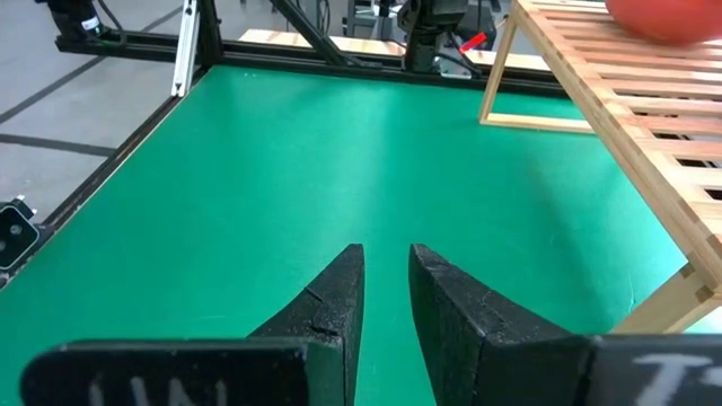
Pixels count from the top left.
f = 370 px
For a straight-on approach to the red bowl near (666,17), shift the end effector twenty-six centimetres to the right and ten centimetres up.
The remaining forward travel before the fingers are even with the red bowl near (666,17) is twenty-six centimetres.
